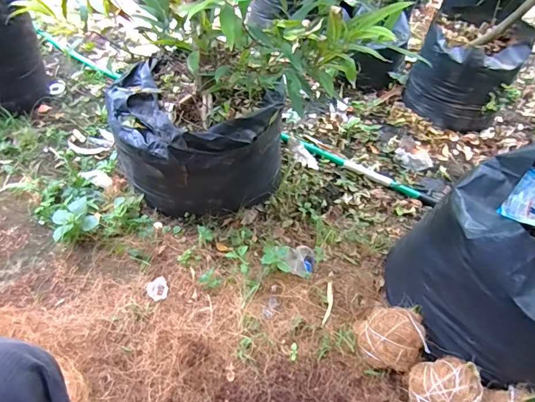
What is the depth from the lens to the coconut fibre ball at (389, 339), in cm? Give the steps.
Edge pixels: (353, 333), (425, 333)
True span across the line of sight ≈ 12.2 cm
Span in pixels = 425 - 353 = 72 px
Focal length ≈ 380 px
Distance = focal length × true span / span in pixels = 380 × 12.2 / 72 = 64.4 cm
